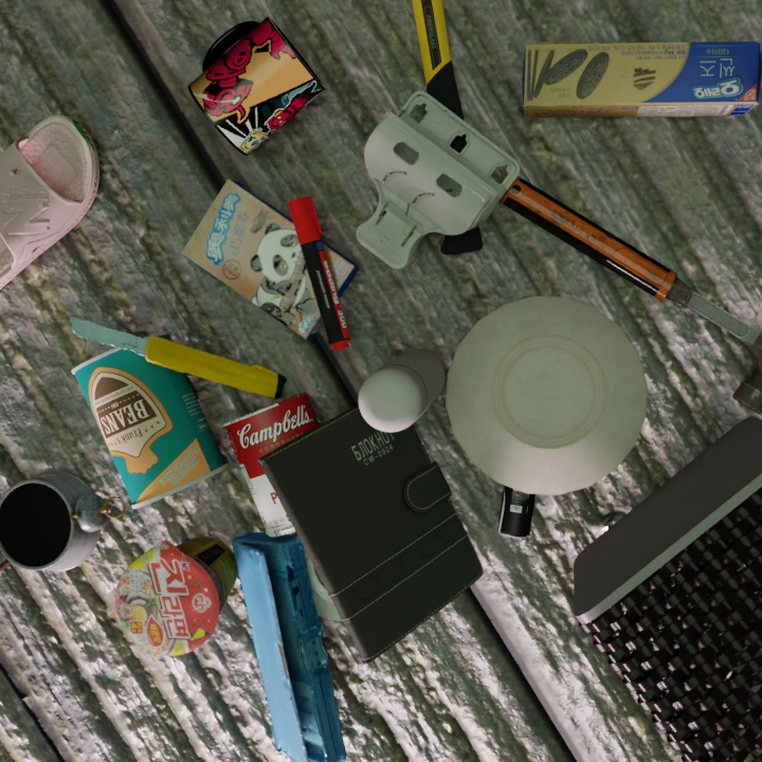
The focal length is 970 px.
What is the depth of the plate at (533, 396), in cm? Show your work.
Edge pixels: (445, 397), (647, 397)
Physical span across the view ≈ 18.9 cm
Span in pixels = 647 - 445 = 202 px
Depth = focal length * physical span / span in pixels = 970 * 18.9 / 202 = 90.8 cm
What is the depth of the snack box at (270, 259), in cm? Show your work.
Edge pixels: (210, 204), (341, 292)
Physical span across the view ≈ 15.3 cm
Span in pixels = sqrt((341 - 210)^2 + (292 - 204)^2) = 158 px
Depth = focal length * physical span / span in pixels = 970 * 15.3 / 158 = 93.9 cm
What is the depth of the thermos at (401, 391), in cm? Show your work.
Edge pixels: (367, 424), (438, 354)
Physical span across the view ≈ 8.6 cm
Span in pixels = sqrt((438 - 367)^2 + (424 - 354)^2) = 100 px
Depth = focal length * physical span / span in pixels = 970 * 8.6 / 100 = 83.4 cm
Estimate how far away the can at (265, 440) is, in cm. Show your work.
Edge pixels: (247, 414), (293, 533)
Physical span across the view ≈ 12.3 cm
Span in pixels = sqrt((293 - 247)^2 + (533 - 414)^2) = 128 px
Depth = focal length * physical span / span in pixels = 970 * 12.3 / 128 = 93.2 cm
